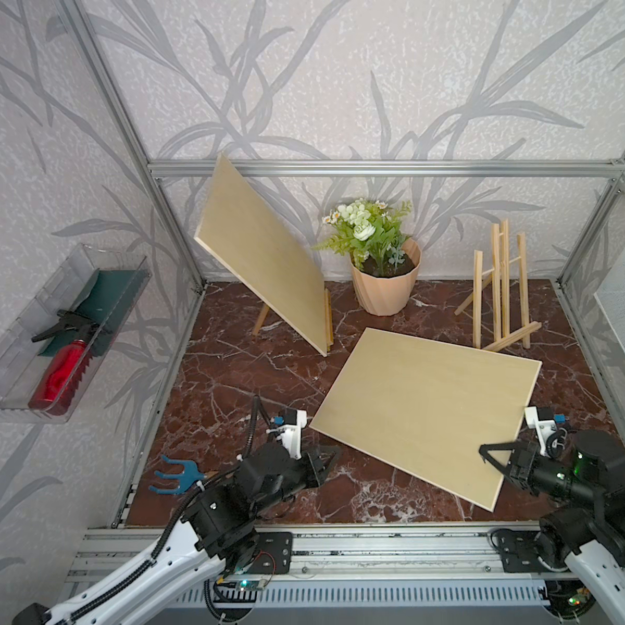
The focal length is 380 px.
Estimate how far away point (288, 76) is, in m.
0.824
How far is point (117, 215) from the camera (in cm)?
88.6
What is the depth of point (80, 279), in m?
0.765
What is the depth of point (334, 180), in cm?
101.4
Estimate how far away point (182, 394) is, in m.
0.979
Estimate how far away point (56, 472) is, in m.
0.711
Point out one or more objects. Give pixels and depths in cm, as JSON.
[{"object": "green artificial plant", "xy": [374, 233], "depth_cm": 93.3}, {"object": "green dustpan", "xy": [103, 307], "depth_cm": 72.6}, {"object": "pink flower pot", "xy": [377, 296], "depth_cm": 104.0}, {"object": "aluminium base rail", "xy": [335, 576], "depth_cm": 73.3}]
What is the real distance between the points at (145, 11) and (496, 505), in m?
1.107
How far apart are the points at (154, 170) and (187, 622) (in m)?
0.970
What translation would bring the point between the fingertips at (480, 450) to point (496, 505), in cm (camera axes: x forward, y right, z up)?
-5.8, 0.8, -7.2
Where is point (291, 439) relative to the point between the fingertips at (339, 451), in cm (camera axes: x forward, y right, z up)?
-5.8, -8.5, 4.3
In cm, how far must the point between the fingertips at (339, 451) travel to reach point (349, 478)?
11.6
